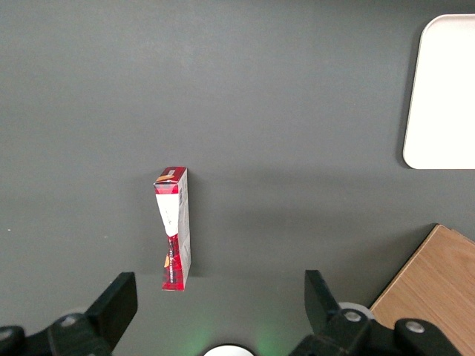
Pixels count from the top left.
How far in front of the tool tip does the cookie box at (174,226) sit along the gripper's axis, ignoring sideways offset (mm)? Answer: 316 mm
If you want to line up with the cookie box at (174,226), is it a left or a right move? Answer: left
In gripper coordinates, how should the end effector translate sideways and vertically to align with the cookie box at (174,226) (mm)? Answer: left by 96 mm, down by 76 mm
